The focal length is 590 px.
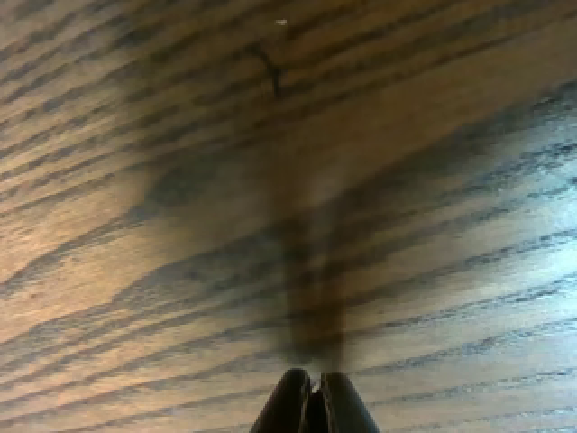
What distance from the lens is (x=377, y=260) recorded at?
0.260 feet

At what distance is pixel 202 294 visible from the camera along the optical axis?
9.4cm

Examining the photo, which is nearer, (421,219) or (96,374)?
(421,219)

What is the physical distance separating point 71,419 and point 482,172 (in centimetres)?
12.0

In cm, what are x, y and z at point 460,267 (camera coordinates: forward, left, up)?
(7.6, -2.3, -0.7)

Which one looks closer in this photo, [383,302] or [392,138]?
[392,138]

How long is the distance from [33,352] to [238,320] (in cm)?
5.3

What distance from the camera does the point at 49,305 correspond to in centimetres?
10.8

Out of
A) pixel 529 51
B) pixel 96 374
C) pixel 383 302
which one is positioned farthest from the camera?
pixel 96 374

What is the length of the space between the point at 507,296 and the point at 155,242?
0.050 metres

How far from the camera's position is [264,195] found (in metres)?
0.076

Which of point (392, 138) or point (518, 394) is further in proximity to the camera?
point (518, 394)

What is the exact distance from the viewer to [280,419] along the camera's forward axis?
76mm

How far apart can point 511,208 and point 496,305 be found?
1.8 centimetres

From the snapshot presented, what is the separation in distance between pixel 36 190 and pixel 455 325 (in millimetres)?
64

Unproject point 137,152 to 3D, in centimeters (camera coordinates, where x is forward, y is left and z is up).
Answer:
(7.5, 1.9, 0.8)

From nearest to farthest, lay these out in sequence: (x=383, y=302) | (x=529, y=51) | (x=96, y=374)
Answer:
(x=529, y=51) → (x=383, y=302) → (x=96, y=374)

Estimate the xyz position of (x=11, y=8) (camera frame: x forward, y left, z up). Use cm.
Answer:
(6.4, 3.0, 2.3)

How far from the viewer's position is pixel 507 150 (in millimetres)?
62

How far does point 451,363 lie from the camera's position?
92 mm

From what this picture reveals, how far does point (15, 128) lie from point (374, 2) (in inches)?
1.99

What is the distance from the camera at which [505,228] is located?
0.228 ft

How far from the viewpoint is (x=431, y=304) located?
0.272 feet
